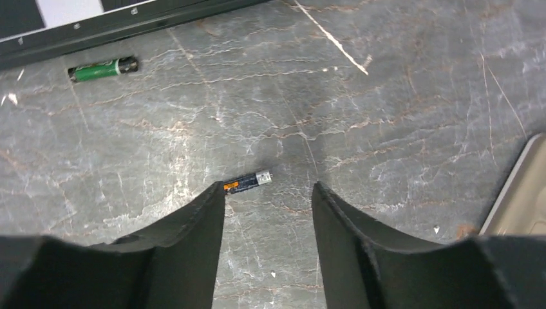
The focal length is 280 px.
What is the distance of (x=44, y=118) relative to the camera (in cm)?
19.2

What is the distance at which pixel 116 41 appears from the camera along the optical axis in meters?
0.182

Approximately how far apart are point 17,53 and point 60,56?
0.023 meters

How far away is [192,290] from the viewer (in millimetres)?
83

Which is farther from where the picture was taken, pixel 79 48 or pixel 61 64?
pixel 61 64

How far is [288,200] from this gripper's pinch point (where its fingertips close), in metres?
0.053

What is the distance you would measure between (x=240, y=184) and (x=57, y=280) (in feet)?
0.502

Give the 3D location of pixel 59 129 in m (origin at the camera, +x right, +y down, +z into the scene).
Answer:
(-0.149, -0.018, 0.193)

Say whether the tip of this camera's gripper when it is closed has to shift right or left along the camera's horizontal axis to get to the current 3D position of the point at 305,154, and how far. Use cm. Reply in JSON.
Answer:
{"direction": "right", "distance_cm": 2.5}

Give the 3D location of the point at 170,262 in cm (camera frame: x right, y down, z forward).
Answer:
(-2.4, 2.6, 6.7)

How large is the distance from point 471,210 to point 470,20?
0.417 feet

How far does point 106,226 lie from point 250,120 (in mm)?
133

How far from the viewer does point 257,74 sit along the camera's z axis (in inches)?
7.24

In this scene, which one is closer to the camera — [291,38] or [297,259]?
[291,38]

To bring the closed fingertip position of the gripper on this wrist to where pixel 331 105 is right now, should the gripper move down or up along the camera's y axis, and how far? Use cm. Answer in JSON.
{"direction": "up", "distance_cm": 5.0}

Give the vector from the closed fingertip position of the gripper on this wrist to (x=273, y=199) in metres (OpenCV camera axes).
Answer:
(0.003, 0.015, 0.049)

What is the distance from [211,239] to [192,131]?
0.332 feet

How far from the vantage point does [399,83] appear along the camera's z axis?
7.19 inches

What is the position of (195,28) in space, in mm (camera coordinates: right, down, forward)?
(-49, -83, 180)

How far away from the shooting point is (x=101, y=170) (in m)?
0.197

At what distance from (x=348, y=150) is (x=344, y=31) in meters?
0.078

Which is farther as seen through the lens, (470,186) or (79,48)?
(470,186)

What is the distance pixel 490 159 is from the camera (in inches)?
7.48

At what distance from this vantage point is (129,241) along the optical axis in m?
0.070

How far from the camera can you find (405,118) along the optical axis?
0.187 metres
